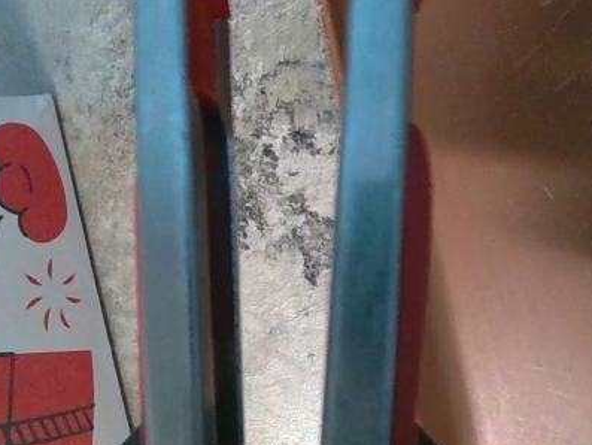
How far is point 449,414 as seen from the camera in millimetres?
132

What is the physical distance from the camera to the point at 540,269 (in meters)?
0.115

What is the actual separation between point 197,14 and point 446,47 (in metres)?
0.068

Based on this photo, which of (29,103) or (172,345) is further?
(29,103)

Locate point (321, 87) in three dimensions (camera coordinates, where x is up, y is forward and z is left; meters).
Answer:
(0.032, 0.141, -0.006)

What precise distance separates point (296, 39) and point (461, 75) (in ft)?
0.147

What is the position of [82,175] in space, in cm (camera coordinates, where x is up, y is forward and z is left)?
(1.7, 20.8, 7.7)

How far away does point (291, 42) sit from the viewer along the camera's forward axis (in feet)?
0.472

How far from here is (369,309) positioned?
0.061 metres

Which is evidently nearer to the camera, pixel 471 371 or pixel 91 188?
pixel 471 371

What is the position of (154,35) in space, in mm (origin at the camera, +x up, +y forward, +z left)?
(20, 63, 16)

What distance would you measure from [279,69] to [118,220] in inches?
3.42

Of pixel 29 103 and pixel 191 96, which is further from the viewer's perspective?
pixel 29 103

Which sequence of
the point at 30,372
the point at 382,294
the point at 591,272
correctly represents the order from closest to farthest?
1. the point at 382,294
2. the point at 591,272
3. the point at 30,372

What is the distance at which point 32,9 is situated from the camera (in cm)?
20.8

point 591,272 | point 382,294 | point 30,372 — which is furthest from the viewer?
point 30,372

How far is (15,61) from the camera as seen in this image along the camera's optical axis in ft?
0.726

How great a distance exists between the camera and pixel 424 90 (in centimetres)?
12.2

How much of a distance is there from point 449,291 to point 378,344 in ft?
0.232

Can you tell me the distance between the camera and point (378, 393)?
2.39 inches

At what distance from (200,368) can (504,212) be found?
0.251 feet

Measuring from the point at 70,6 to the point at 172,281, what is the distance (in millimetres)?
165

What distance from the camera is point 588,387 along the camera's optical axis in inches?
4.48
